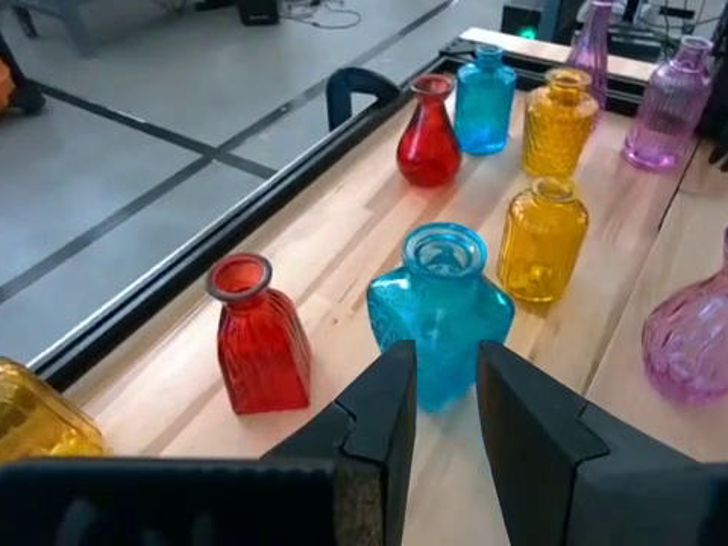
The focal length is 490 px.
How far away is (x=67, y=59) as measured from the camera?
296.9 cm

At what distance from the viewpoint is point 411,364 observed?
91 millimetres

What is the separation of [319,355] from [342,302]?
54 millimetres

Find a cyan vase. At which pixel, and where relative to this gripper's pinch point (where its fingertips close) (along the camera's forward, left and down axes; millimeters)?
(442, 310), offset (157, -23, 0)

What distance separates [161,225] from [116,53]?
174.1 centimetres

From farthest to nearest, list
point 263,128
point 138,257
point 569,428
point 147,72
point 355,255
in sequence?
1. point 147,72
2. point 263,128
3. point 138,257
4. point 355,255
5. point 569,428

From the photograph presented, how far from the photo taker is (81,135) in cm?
235.9

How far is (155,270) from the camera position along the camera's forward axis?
429mm

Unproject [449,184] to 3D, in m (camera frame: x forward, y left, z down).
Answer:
(0.518, -0.092, -0.094)

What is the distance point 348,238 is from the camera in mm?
465

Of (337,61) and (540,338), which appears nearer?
(540,338)

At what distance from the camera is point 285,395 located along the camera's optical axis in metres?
0.330

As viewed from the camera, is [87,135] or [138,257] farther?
[87,135]

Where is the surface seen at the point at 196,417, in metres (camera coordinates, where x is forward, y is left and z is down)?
(0.342, 0.113, 0.098)

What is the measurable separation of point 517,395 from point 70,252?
2.006m

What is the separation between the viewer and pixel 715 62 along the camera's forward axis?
1.703 ft

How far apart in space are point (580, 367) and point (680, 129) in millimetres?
312

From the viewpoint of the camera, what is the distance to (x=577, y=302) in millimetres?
392
